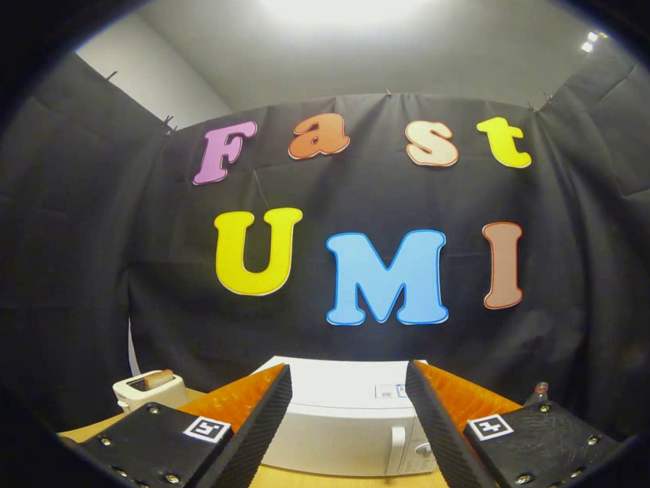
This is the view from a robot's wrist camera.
depth reading for the white microwave at x=344, y=426: 0.31 metres.
the spot at x=173, y=129 camera distance: 1.05 metres.
depth order the spot at x=332, y=239 vs the spot at x=327, y=366 - farther: The spot at x=332, y=239.
the spot at x=433, y=213 camera range: 0.71 metres.
range to the spot at x=318, y=145: 0.85 metres.
Euclidean the spot at x=332, y=239–the white microwave at x=344, y=426: 0.55 metres.
Euclidean the spot at x=327, y=366–the spot at x=519, y=255: 0.67 metres.
the spot at x=519, y=255 camera range: 0.63 metres.
